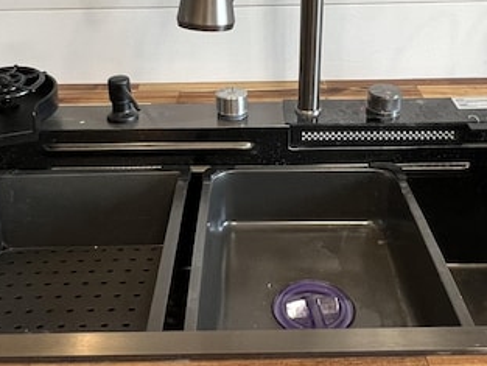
[request] Work out whether the spot at x=462, y=237 or the purple drain strainer near x=313, y=306 is the more distant one.
[reply] spot at x=462, y=237
[request] Tell me how far it is between the purple drain strainer near x=313, y=306 and the spot at x=5, y=248. (Unit: cm) Just the number.
[reply] 40.8
[request] Please compute the straight-line distance between the spot at x=439, y=189 and the spot at x=338, y=139. (Unit: cm) Just the number.
[reply] 15.7
[request] Give me the range from the camera to the spot at x=439, y=189. (Unit: cm) Just the number.
[reply] 92.7
[request] Estimate the camera's range to the spot at x=5, y=248. (Unit: cm) Just the number.
[reply] 91.1
[request] Along the viewing direction, how far away is the spot at x=338, y=139 in cm? Just the number.
[reply] 89.7
